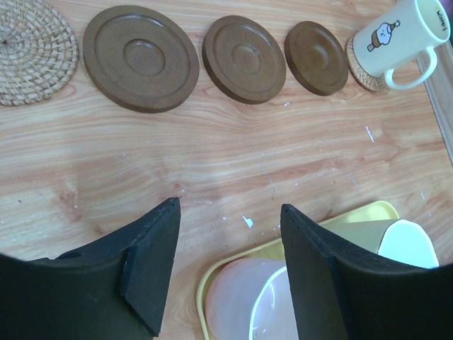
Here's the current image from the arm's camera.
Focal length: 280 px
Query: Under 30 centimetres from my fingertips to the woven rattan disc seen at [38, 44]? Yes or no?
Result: yes
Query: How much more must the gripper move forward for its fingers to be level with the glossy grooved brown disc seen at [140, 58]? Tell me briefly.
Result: About 17.3 centimetres along the axis.
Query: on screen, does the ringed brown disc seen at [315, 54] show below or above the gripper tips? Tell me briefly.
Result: The ringed brown disc seen at [315, 54] appears above the gripper tips in the photo.
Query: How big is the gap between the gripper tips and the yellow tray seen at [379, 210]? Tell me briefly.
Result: About 31.2 centimetres.
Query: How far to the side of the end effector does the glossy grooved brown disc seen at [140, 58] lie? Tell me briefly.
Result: Should be 9.1 centimetres to the left.
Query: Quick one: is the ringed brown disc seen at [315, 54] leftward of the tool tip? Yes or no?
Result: no
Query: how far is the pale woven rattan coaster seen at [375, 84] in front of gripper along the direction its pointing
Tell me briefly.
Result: Close to 31.1 centimetres.
